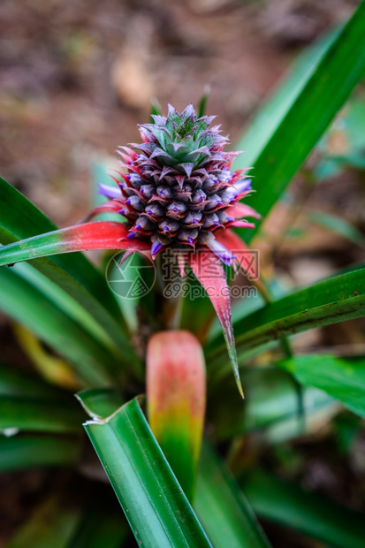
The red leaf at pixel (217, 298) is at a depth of 31.1 centimeters.
